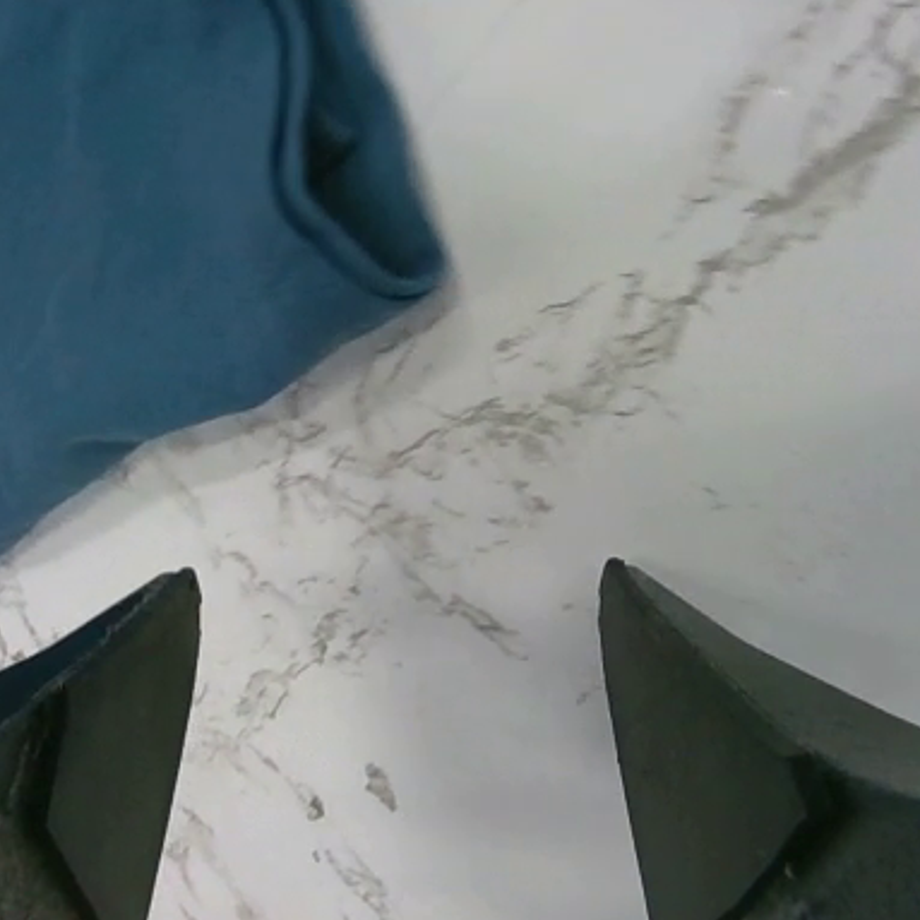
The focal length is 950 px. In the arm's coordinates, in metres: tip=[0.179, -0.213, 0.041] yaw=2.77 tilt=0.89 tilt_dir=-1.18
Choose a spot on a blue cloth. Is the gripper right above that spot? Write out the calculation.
Blue cloth: pixel (54, 181)
Spot straight below the gripper: (506, 538)
Error right in the picture ~ -0.118 m
Error up in the picture ~ 0.064 m
Picture right, in the arm's axes = (cos(yaw), sin(yaw)) = (cos(2.77), sin(2.77)) = (-0.932, 0.363)
Picture up, in the arm's axes = (-sin(yaw), cos(yaw)) = (-0.363, -0.932)
Move = error right * picture right + error up * picture up = -0.118 * (-0.932, 0.363) + 0.064 * (-0.363, -0.932) = (0.087, -0.102) m
Target = tip + move = (0.179, -0.213) + (0.087, -0.102) = (0.266, -0.315) m
Distance to move = sqrt(0.087**2 + (-0.102)**2) = 0.134 m
Lined up (within 0.02 m)? 0.134 >= 0.02, so no
